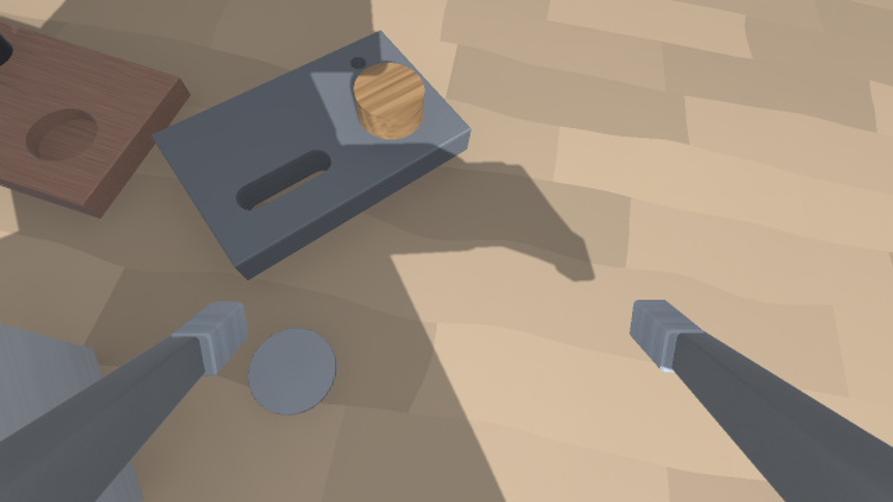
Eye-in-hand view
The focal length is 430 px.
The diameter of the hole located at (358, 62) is 6 mm.
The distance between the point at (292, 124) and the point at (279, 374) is 78 mm.
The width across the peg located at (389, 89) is 22 mm.
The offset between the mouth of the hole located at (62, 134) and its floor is 5 mm.
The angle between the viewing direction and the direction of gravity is 23°.
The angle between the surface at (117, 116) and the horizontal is 0°.
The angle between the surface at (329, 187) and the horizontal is 0°.
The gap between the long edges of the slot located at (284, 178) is 9 mm.
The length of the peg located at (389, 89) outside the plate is 11 mm.
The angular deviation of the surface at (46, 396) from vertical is 0°.
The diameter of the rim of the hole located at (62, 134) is 20 mm.
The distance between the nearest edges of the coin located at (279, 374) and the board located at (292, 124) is 20 mm.
